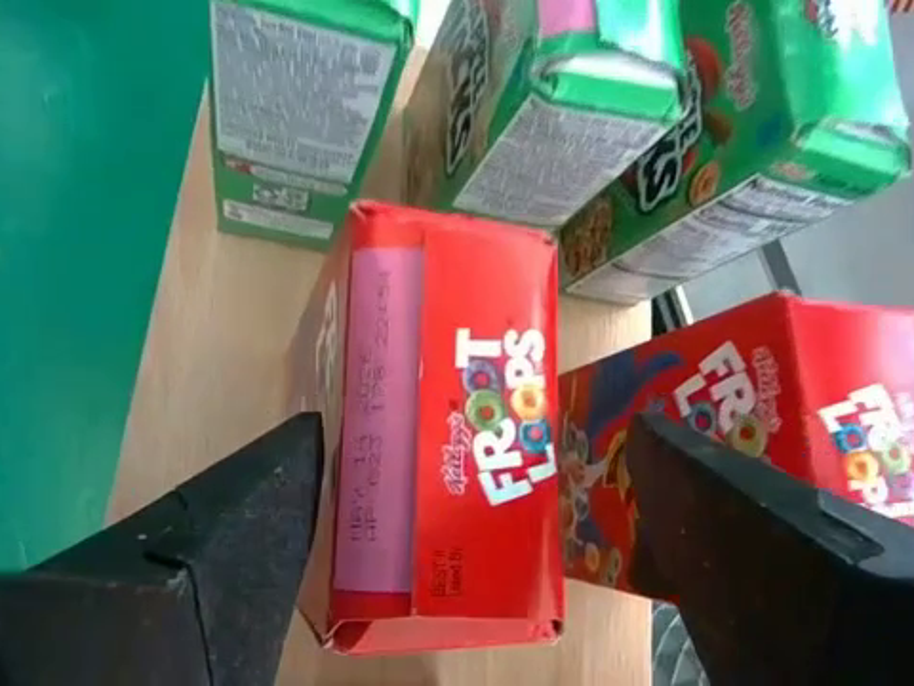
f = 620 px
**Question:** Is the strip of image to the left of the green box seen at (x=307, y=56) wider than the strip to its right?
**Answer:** no

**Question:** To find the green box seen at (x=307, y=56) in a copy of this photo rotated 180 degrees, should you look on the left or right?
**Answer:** right

